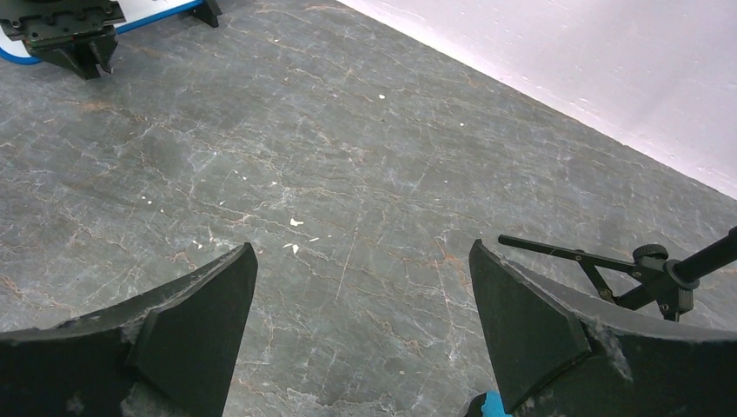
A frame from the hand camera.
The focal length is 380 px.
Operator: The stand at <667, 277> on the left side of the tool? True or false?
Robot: false
